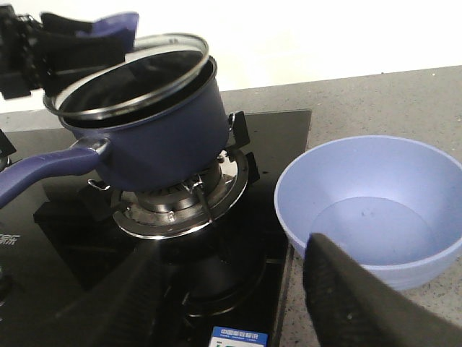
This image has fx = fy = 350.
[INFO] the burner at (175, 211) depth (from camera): 15.8 in.
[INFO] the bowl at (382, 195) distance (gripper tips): 10.6 in.
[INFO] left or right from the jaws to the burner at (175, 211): Left.
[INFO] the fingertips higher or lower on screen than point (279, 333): Higher.
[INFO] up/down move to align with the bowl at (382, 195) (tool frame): Down: 3.0 in.
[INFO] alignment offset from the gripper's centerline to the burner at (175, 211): Left: 2.5 in, down: 4.7 in.
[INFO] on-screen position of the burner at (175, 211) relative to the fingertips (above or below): Above.
